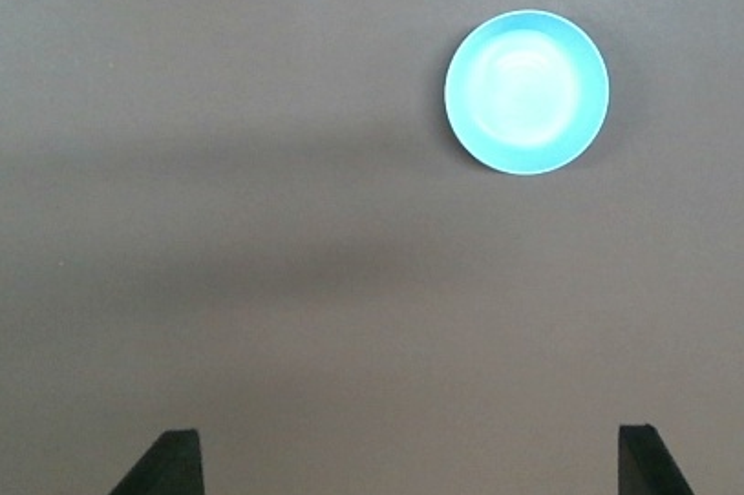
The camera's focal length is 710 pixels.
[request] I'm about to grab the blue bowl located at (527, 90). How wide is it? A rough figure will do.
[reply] Close to 12 centimeters.
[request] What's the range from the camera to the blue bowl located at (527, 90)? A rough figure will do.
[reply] Close to 55 centimeters.
